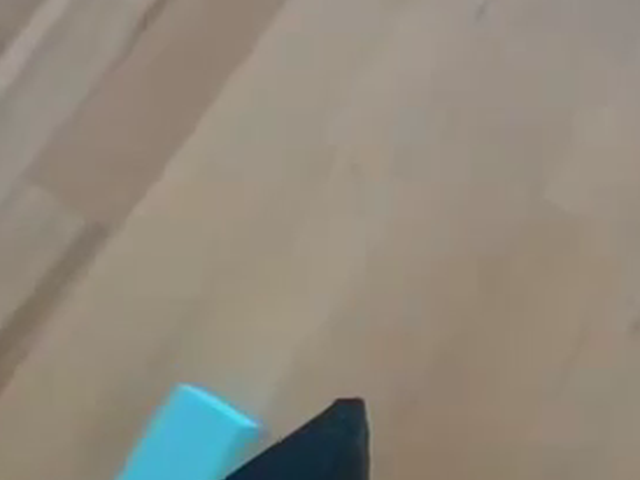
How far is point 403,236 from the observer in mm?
314

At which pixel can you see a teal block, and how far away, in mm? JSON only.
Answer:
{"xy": [171, 464], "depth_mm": 276}

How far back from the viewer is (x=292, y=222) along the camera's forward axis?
1.061ft

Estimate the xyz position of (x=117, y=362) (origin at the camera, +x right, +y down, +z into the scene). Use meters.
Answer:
(-0.080, 0.050, 0.318)

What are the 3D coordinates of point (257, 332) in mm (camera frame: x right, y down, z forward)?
(-24, 38, 312)

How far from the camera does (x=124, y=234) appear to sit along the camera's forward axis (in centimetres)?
33.3

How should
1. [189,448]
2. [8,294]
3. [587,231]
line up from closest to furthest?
1. [189,448]
2. [587,231]
3. [8,294]

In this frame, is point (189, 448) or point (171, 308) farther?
point (171, 308)

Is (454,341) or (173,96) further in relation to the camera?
(173,96)

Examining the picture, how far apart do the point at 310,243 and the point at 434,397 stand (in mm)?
82

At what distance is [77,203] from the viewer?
0.34m

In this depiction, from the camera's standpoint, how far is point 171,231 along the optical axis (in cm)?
33.0

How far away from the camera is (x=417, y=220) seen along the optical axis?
31.5 cm

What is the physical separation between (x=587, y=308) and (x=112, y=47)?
0.774 ft

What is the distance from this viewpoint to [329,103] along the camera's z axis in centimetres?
33.6

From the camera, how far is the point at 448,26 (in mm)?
338

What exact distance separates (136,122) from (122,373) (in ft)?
0.36

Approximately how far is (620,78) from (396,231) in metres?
0.12
